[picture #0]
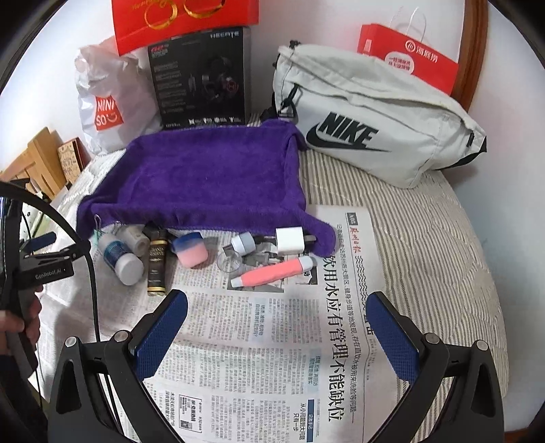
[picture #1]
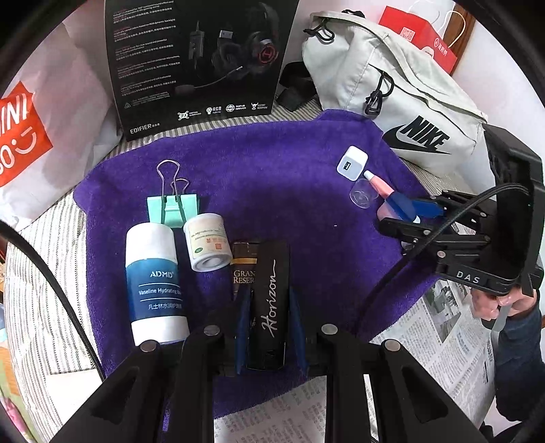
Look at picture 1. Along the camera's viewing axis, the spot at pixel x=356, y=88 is 204 millimeters out.
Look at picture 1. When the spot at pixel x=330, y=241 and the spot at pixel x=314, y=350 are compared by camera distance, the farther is the spot at pixel x=330, y=241.
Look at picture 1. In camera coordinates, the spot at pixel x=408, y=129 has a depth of 225 millimeters.
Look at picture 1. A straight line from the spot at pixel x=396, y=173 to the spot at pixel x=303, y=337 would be 238 millimeters long.
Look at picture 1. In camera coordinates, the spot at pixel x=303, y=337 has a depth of 78 millimeters.
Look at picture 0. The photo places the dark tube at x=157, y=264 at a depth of 207 millimeters.
